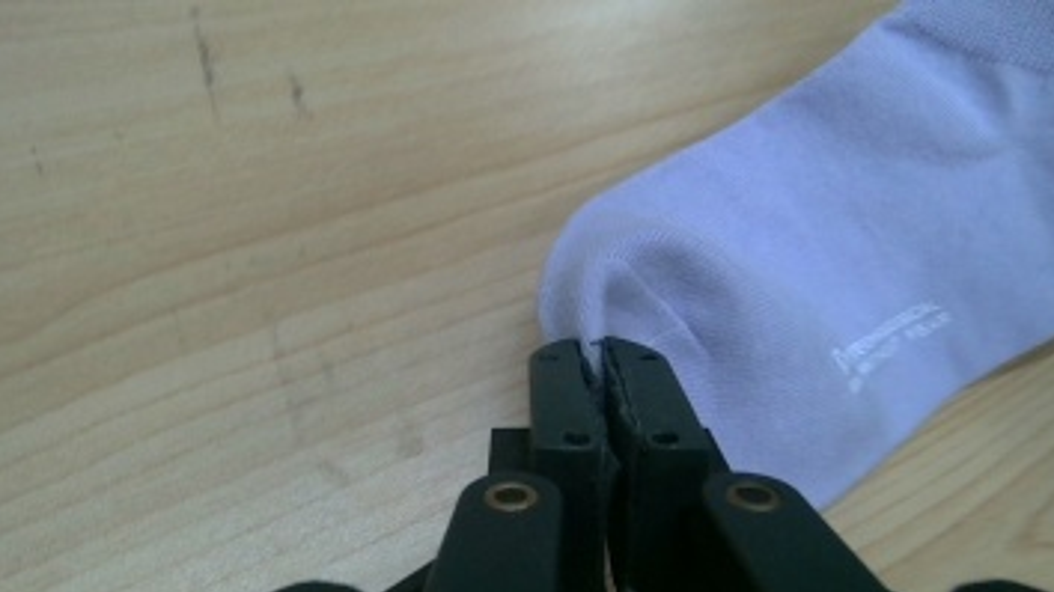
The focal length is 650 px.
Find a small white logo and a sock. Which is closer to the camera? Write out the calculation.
Small white logo: at (858, 358), depth: about 14.2 cm
Sock: at (903, 227), depth: about 16.3 cm
Depths: 14.2 < 16.3
Answer: small white logo
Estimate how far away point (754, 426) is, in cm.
12.7
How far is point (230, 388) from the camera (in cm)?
13.6
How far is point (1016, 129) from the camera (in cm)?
16.6
